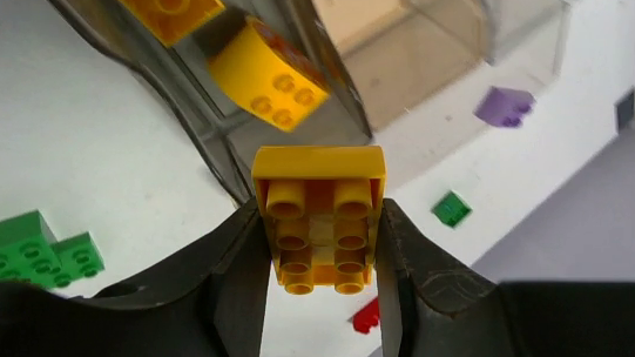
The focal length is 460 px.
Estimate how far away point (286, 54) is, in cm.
23.5
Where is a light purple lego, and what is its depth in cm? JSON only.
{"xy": [502, 109], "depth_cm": 41.9}
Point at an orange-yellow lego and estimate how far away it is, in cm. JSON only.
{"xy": [319, 195], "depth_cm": 12.6}
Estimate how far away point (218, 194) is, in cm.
32.5
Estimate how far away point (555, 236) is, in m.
0.747
